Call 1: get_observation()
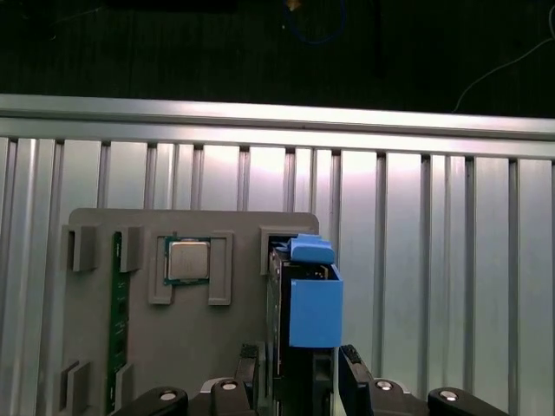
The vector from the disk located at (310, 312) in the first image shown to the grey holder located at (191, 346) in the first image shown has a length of 17.9 centimetres.
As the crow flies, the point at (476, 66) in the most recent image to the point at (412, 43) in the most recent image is 23.1 centimetres.
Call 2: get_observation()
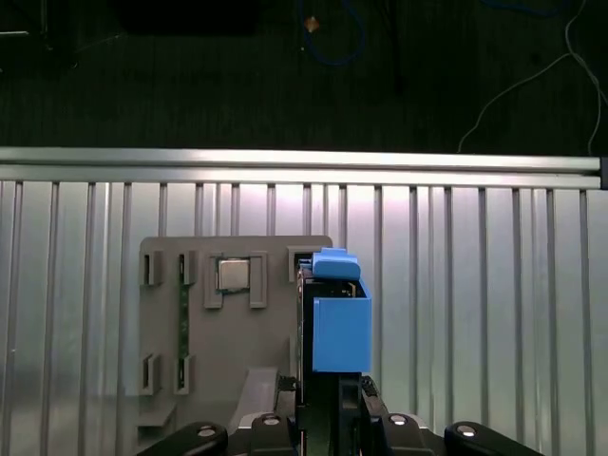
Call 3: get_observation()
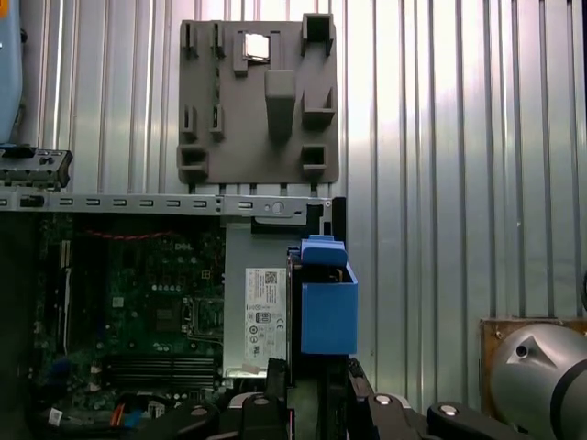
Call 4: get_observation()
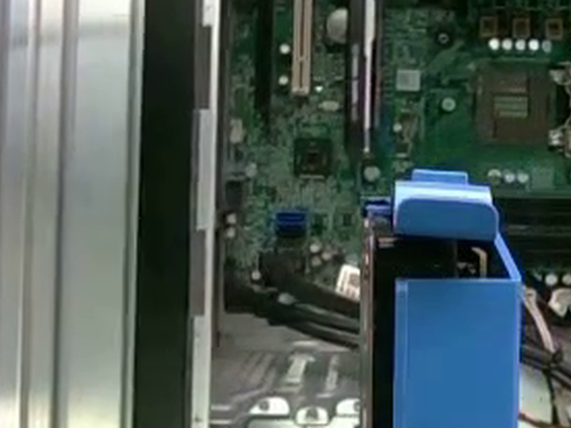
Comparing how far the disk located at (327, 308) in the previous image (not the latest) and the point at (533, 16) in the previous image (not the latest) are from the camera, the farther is the point at (533, 16) in the previous image (not the latest).
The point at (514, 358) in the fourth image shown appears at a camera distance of 12.6 centimetres.
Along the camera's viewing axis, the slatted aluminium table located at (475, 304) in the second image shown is 41.5 centimetres out.
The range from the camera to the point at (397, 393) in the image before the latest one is 46.5 centimetres.
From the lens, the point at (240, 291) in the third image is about 31.0 centimetres away.
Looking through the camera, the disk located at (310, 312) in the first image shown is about 13.2 centimetres away.
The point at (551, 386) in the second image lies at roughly 41.3 centimetres from the camera.
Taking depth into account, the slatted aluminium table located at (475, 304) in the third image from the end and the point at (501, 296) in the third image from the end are 3.1 centimetres apart.
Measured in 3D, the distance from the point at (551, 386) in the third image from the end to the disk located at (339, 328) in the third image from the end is 41.4 centimetres.
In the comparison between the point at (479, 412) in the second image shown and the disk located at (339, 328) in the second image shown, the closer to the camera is the disk located at (339, 328) in the second image shown.
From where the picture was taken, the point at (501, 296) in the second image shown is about 41.7 centimetres away.
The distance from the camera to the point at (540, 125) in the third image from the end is 126.6 centimetres.
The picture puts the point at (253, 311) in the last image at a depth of 42.5 centimetres.
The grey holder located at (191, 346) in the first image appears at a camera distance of 27.5 centimetres.
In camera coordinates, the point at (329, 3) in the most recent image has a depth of 45.0 centimetres.
